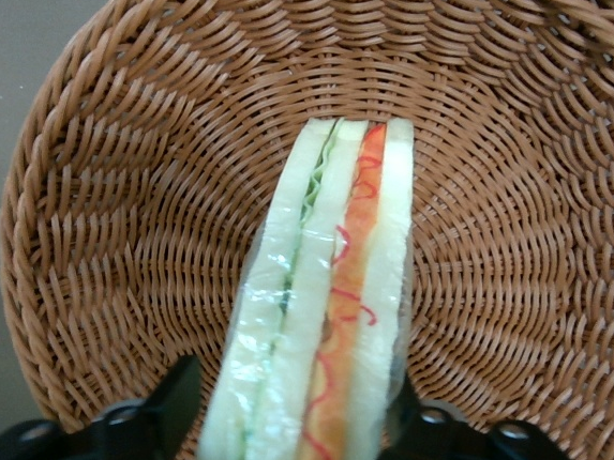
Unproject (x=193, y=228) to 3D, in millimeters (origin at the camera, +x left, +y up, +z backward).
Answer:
(57, 1, -210)

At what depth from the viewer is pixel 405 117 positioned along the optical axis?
0.19m

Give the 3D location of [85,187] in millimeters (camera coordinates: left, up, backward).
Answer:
(96, 18, -184)

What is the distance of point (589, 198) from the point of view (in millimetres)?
181

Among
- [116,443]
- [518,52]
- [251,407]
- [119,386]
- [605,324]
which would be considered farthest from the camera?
[119,386]

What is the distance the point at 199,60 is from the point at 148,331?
5.43 inches

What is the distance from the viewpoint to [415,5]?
0.16 meters

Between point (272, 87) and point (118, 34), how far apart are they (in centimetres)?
6.7

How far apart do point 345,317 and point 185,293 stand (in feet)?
0.36

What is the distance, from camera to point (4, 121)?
22.0 centimetres

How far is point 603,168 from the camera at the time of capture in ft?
0.56

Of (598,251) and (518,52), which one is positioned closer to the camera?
(518,52)

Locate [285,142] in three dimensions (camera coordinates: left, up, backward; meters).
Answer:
(0.010, 0.041, -0.199)

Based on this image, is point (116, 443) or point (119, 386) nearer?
point (116, 443)

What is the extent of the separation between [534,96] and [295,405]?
0.16 meters

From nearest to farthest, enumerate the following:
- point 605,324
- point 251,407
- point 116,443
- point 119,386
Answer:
point 116,443
point 251,407
point 605,324
point 119,386

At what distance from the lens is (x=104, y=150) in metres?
0.18

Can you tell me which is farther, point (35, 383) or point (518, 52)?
point (35, 383)

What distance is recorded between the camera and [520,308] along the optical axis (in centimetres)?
20.3

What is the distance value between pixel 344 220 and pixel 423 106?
7.7 cm

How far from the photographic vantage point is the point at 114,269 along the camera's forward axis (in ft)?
0.69

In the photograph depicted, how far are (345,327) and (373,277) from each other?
0.066 feet

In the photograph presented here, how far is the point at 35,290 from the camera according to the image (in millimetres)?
183
